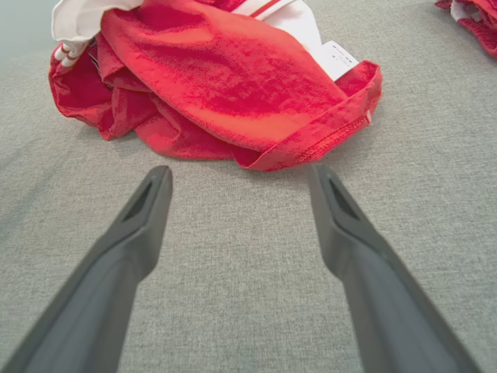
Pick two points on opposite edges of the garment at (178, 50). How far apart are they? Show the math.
True size ≈ 20.4 cm
Edge pixels: (55, 7), (370, 117)
Size in pixels = √((370 − 55)² + (117 − 7)²) = 334 px
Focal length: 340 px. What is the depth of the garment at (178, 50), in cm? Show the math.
Depth = focal length × true size / size in pixels = 340 × 20.4 / 334 = 20.8 cm
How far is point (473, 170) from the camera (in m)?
0.20
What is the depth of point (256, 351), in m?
0.17
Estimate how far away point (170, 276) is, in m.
0.19
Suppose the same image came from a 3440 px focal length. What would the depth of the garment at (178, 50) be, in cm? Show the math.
Depth = focal length × true size / size in pixels = 3440 × 20.4 / 334 = 210.1 cm
